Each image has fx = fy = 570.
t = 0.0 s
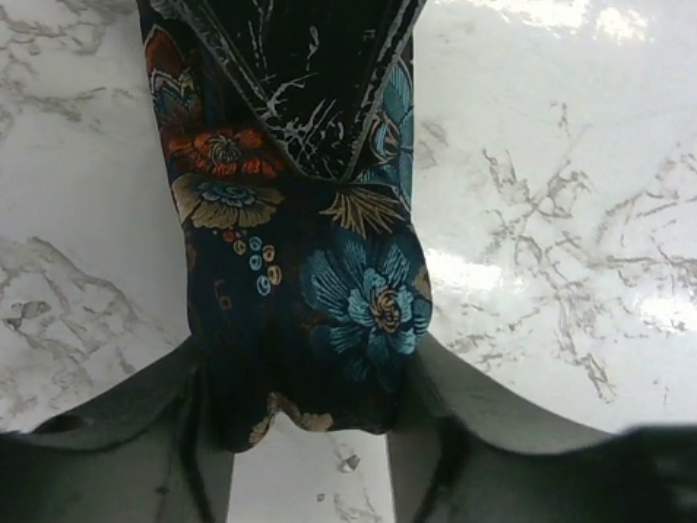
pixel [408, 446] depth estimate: 3.9 in
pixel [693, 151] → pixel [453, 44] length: 2.9 in
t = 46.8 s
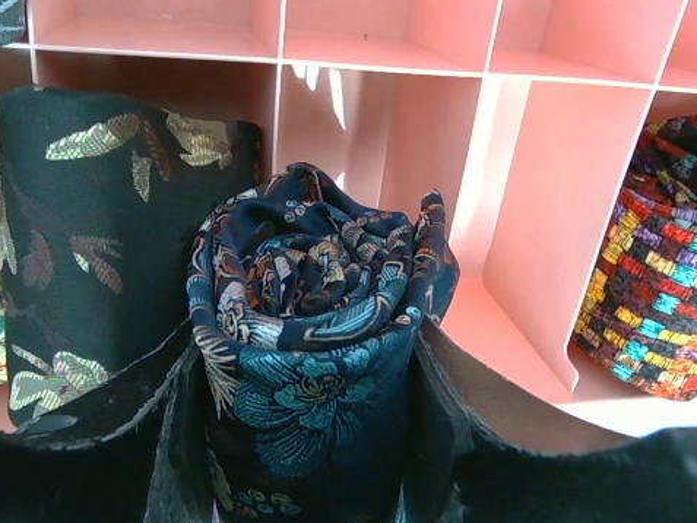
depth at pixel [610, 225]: 7.6 in
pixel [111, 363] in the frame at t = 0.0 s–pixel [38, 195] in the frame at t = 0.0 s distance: 1.9 in
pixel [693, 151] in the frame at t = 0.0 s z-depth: 6.2 in
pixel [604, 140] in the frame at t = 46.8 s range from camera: 7.6 in
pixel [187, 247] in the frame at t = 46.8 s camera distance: 5.0 in
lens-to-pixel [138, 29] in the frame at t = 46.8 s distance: 6.4 in
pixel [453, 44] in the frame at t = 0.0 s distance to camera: 5.6 in
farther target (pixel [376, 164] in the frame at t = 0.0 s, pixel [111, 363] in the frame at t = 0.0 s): pixel [111, 363] in the frame at t = 0.0 s
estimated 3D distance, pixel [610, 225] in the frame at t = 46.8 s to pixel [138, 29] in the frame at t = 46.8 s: 6.3 in
